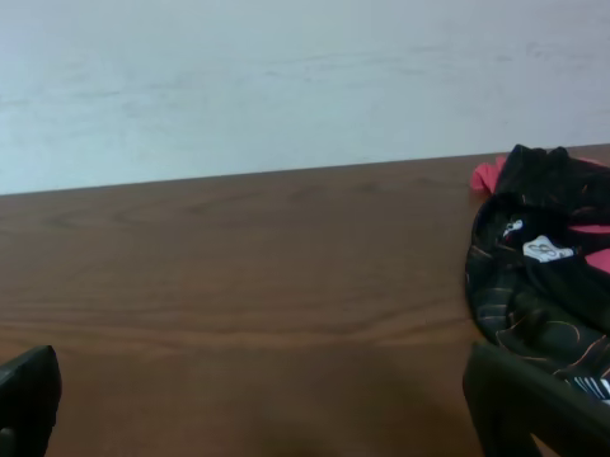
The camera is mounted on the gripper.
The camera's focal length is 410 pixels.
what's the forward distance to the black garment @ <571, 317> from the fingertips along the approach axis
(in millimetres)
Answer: 158 millimetres
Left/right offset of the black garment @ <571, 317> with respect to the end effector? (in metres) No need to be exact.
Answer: right 0.21 metres
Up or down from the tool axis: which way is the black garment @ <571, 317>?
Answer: down
